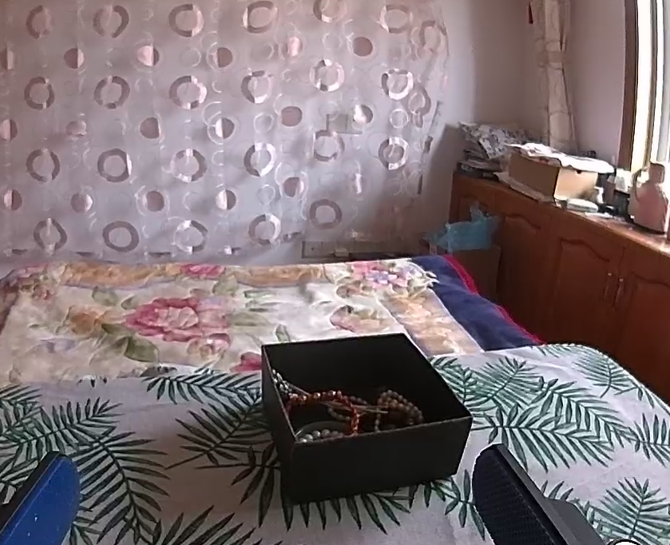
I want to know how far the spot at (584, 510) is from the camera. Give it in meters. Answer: about 0.304 meters
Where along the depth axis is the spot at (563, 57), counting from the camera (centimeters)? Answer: about 197.1 centimeters
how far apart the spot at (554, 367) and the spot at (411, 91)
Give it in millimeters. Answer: about 1941 millimeters
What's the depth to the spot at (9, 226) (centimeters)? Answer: about 185.3 centimeters
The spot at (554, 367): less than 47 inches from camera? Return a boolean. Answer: true
